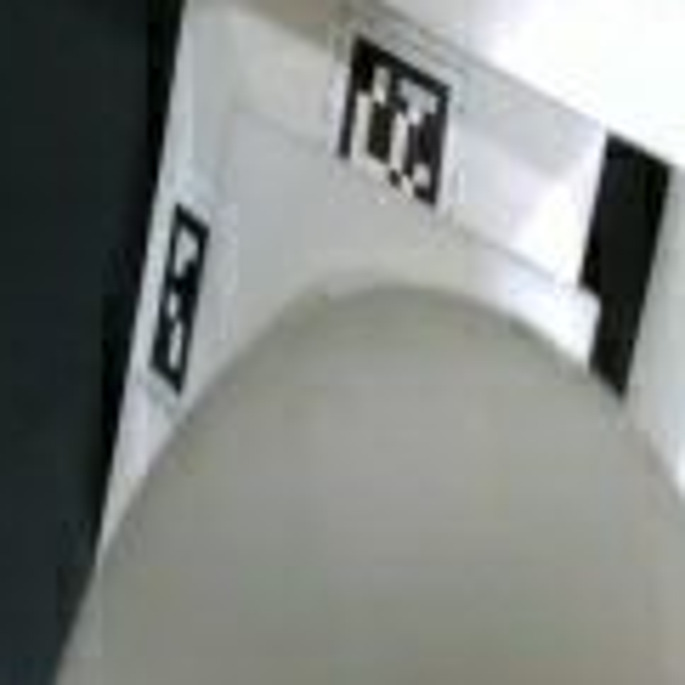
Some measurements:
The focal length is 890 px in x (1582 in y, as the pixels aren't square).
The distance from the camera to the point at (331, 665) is 7.1 cm.
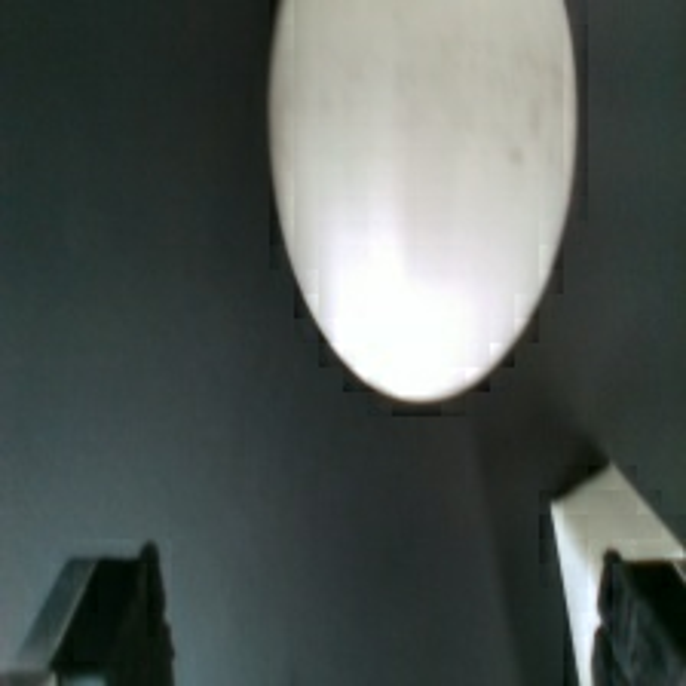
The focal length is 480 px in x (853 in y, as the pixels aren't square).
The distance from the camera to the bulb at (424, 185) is 7.8 cm.
